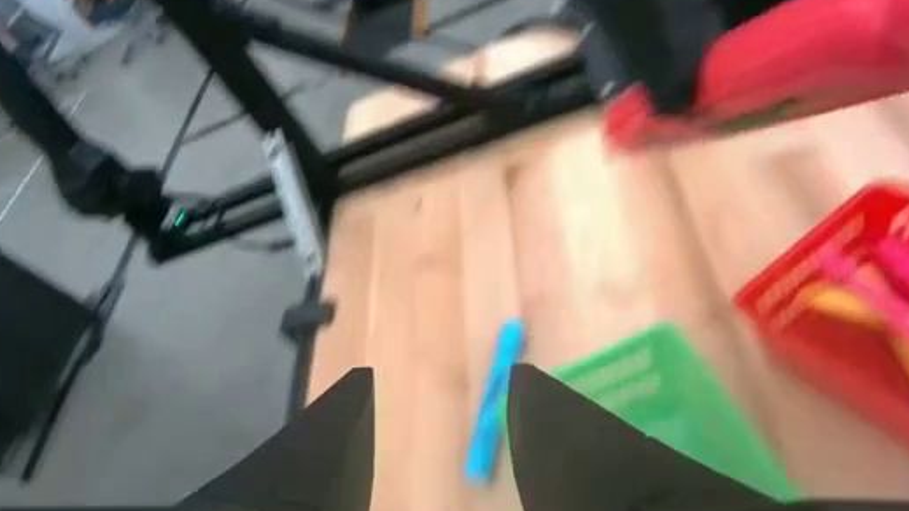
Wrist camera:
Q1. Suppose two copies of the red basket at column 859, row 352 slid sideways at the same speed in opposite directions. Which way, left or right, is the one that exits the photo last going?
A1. Left.

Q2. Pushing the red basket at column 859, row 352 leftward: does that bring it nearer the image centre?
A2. Yes.

